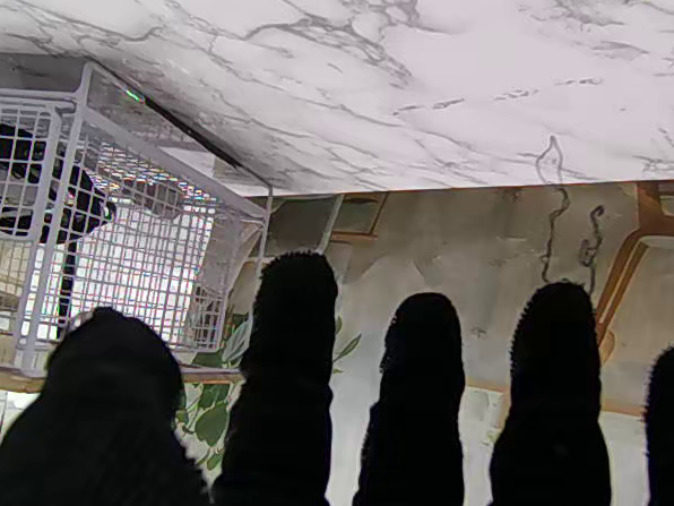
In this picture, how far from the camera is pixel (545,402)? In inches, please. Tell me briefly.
In camera coordinates, pixel (545,402) has a depth of 5 in.
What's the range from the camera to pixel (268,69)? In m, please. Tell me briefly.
From the viewpoint of this photo, pixel (268,69) is 0.33 m away.
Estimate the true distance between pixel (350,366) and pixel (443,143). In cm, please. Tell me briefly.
A string stretched from pixel (350,366) to pixel (443,143) would measure 46 cm.
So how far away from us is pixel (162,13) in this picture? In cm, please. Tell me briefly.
Along the camera's viewing axis, pixel (162,13) is 29 cm out.
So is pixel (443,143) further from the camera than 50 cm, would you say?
no
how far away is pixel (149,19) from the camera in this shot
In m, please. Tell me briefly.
From the lens, pixel (149,19) is about 0.30 m away.
